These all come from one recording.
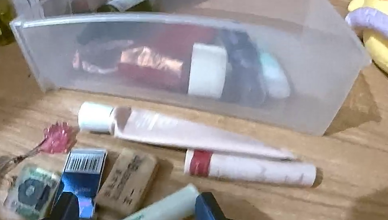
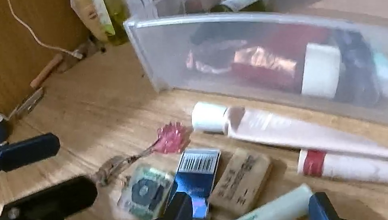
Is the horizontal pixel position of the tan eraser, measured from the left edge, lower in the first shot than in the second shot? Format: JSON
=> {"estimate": "yes"}
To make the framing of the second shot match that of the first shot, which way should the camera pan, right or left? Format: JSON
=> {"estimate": "right"}
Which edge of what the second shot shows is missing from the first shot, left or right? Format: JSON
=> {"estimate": "left"}
